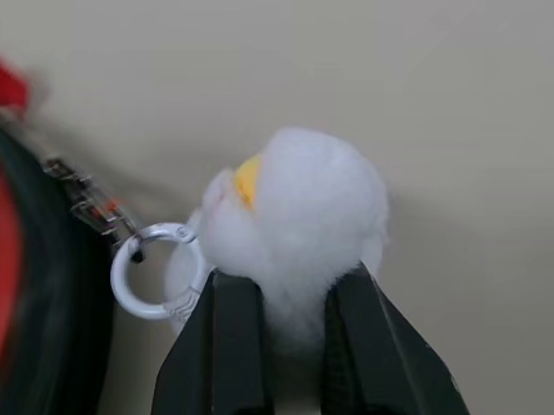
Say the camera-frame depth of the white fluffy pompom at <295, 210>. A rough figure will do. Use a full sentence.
The white fluffy pompom at <295, 210> is at a depth of 76 mm.
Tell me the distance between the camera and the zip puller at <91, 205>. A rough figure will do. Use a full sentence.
The camera's distance to the zip puller at <91, 205> comes out to 118 mm.
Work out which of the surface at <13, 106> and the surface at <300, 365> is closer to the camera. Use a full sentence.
For the surface at <13, 106> versus the surface at <300, 365>, closer to the camera is the surface at <300, 365>.
